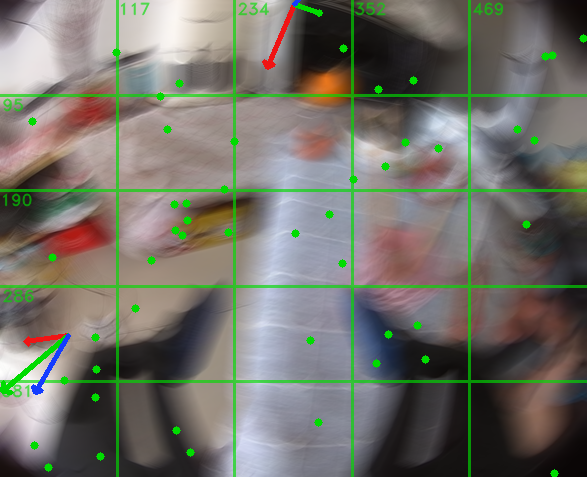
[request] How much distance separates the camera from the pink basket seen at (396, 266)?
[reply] around 240 millimeters
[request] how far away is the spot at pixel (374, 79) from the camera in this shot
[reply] around 474 millimeters
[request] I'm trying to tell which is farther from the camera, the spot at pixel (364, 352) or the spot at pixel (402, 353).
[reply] the spot at pixel (364, 352)
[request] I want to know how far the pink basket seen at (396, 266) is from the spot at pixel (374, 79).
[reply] around 520 millimeters
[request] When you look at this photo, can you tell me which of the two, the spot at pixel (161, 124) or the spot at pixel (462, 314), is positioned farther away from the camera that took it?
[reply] the spot at pixel (161, 124)
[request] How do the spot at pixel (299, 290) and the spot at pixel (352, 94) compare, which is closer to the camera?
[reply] the spot at pixel (299, 290)
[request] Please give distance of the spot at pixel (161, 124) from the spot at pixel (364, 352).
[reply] around 558 millimeters
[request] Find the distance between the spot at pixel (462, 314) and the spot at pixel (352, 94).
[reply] around 551 millimeters
